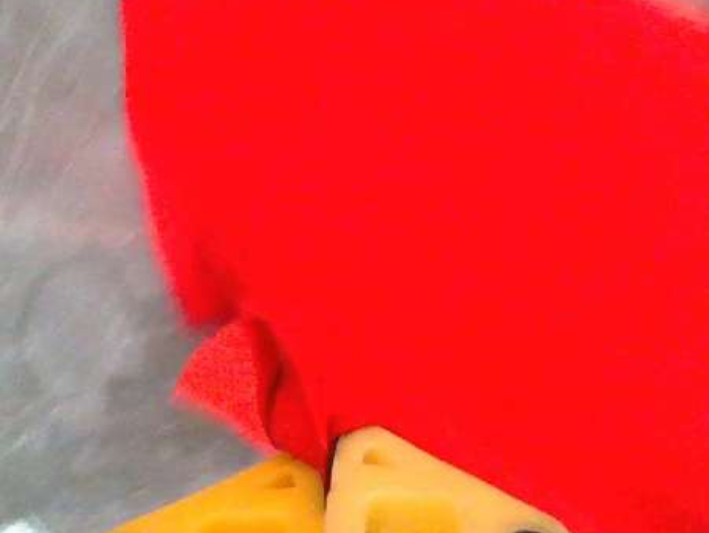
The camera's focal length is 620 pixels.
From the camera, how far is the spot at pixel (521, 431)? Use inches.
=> 9.8 inches
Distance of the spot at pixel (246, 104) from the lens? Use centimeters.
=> 24.4 centimeters
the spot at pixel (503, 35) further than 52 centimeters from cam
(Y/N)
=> N
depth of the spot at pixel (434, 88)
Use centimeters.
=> 26.2 centimeters
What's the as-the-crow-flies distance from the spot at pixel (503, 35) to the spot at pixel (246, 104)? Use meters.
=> 0.121 meters
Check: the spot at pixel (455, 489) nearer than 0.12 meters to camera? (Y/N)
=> Y
